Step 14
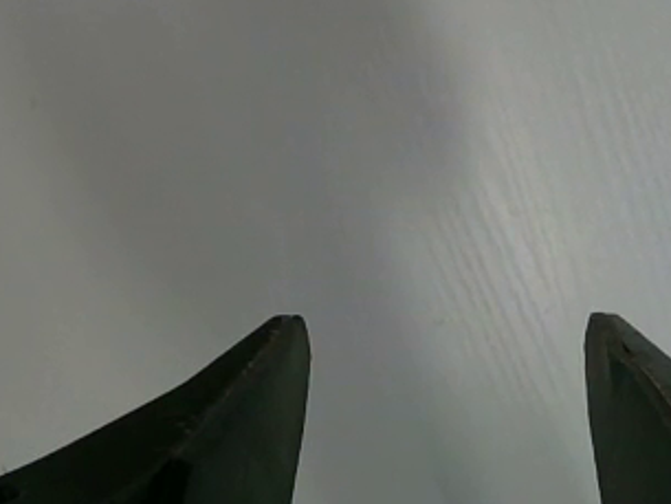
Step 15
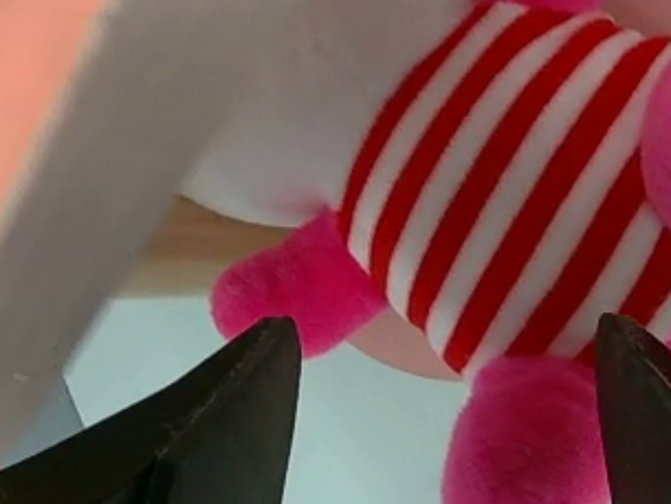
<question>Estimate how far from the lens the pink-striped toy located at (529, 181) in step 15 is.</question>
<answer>Approx. 6.1 inches</answer>
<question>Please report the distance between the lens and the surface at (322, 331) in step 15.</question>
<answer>Approx. 7.7 inches</answer>
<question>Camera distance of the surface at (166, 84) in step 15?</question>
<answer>Approx. 2.8 inches</answer>
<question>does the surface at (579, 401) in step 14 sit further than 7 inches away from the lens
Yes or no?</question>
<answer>Yes</answer>
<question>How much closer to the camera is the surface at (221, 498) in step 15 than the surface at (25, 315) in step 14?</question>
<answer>8.6 inches</answer>
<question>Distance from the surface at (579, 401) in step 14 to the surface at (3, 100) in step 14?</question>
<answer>Approx. 9.1 inches</answer>
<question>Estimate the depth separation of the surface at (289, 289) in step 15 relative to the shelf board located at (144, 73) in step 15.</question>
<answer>Approx. 4.9 inches</answer>
